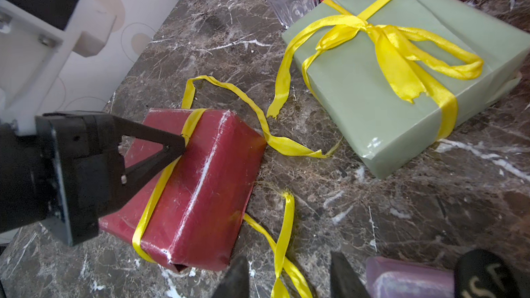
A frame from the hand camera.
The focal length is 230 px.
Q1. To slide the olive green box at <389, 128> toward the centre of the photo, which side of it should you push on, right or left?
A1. Right.

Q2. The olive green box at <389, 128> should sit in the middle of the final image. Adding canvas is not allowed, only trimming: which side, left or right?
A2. Left.

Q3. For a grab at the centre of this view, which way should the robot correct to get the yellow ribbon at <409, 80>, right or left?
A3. Right.

